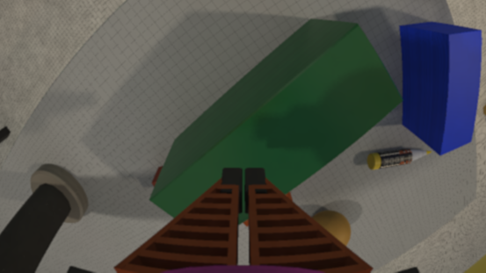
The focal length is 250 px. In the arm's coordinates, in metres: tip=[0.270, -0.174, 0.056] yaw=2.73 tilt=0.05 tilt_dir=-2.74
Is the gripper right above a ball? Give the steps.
Ball: at (335, 225)
Going straight down, the gripper lands at: (241, 144)
Gap right in the image ≈ 0.105 m
Gap up in the image ≈ -0.136 m
Image right, in the arm's axes = (cos(yaw), sin(yaw)) = (cos(2.73), sin(2.73)) = (-0.916, 0.400)
Image up, in the arm's axes = (-sin(yaw), cos(yaw)) = (-0.400, -0.916)
Move = gap right * image right + gap up * image up = 0.105 * (-0.916, 0.400) + (-0.136) * (-0.400, -0.916) = (-0.042, 0.167) m
Goal = tip + move = (0.270, -0.174) + (-0.042, 0.167) = (0.228, -0.007) m
Length of the move = sqrt((-0.042)^2 + 0.167^2) = 0.172 m
Lined up (within 0.02 m)? 0.172 >= 0.02, so no
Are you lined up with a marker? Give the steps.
Marker: at (394, 158)
Going straight down, the gripper lands at: (241, 144)
Gap right in the image ≈ 0.172 m
Gap up in the image ≈ -0.067 m
Image right, in the arm's axes = (cos(yaw), sin(yaw)) = (cos(2.73), sin(2.73)) = (-0.916, 0.400)
Image up, in the arm's axes = (-sin(yaw), cos(yaw)) = (-0.400, -0.916)
Move = gap right * image right + gap up * image up = 0.172 * (-0.916, 0.400) + (-0.067) * (-0.400, -0.916) = (-0.131, 0.130) m
Goal = tip + move = (0.270, -0.174) + (-0.131, 0.130) = (0.139, -0.044) m
Length of the move = sqrt((-0.131)^2 + 0.130^2) = 0.185 m
Lined up (within 0.02 m)? 0.185 >= 0.02, so no
